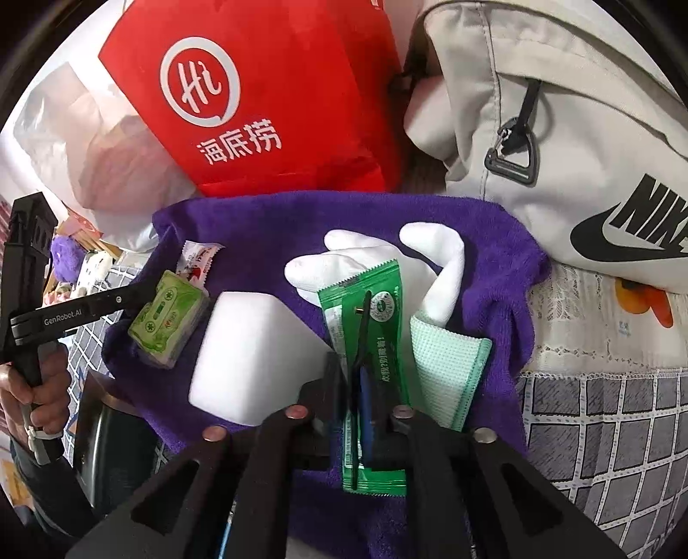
### Say the depth of the mint cloth at 447,374. (Unit: centimetres)
The mint cloth at 447,374 appears at a camera distance of 10.8 cm.

### Range to the purple towel at 267,232 (centimetres)?
Along the camera's viewing axis, the purple towel at 267,232 is 22.5 cm out.

### does the red paper bag at 267,99 sit further than 7.4 cm away from the lens
True or false?
true

### Now determine: the green tissue pack at 168,318 or the white sponge block at 241,348, which is farther from the camera?
Out of the green tissue pack at 168,318 and the white sponge block at 241,348, the one further from the camera is the green tissue pack.

### Give me the depth of point 477,227. (Unit: centimetres)
Point 477,227 appears at a camera distance of 14.1 cm.

### What's the camera depth reading for the white glove at 357,258 (centimetres)?
The white glove at 357,258 sits 15.5 cm from the camera.

